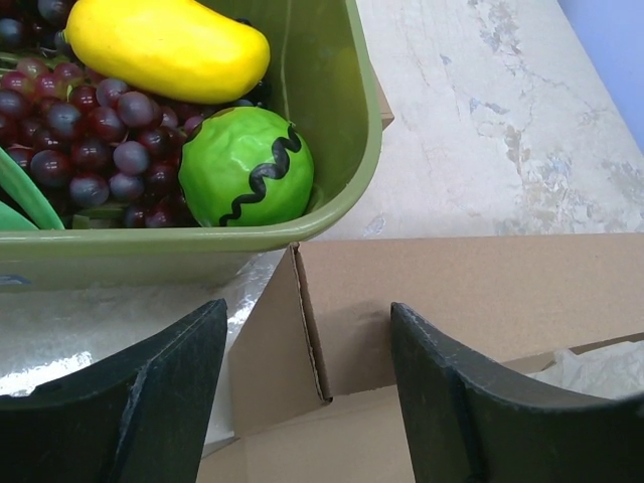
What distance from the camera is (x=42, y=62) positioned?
0.271m

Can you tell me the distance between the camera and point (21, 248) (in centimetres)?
12.9

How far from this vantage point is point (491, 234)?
445mm

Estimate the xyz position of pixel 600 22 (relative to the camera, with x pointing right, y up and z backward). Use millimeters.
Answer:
(480, 392, -685)

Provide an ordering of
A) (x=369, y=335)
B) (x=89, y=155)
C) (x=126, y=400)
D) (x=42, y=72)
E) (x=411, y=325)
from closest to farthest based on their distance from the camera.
1. (x=126, y=400)
2. (x=411, y=325)
3. (x=369, y=335)
4. (x=89, y=155)
5. (x=42, y=72)

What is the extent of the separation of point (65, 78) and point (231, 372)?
0.753 ft

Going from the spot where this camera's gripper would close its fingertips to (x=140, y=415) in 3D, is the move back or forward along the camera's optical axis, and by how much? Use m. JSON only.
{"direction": "back", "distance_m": 0.070}

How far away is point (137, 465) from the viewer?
0.254 feet

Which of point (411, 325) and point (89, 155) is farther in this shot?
point (89, 155)

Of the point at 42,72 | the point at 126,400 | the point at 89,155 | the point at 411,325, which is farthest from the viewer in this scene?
the point at 42,72

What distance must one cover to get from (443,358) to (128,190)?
22.0 centimetres

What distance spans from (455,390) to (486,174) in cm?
44.6

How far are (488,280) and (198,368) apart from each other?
131 millimetres

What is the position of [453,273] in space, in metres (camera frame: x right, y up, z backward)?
(0.056, -0.013, -0.175)

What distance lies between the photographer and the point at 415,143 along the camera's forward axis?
0.444 metres

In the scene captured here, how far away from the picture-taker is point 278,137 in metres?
0.219

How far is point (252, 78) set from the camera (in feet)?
0.877

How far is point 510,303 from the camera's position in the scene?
177mm

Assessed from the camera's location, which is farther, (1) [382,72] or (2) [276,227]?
(1) [382,72]

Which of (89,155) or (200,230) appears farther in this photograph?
(89,155)

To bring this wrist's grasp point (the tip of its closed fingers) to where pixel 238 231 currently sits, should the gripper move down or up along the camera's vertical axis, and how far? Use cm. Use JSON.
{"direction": "up", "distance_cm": 3.0}

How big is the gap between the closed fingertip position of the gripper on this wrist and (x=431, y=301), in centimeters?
5.3

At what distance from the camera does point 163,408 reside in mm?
90

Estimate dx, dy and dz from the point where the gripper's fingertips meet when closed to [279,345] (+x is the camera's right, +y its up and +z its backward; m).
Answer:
(-0.013, -0.020, -0.024)

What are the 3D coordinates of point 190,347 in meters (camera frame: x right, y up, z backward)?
(-0.038, -0.028, -0.108)

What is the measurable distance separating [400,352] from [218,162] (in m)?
0.140

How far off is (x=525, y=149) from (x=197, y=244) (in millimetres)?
497
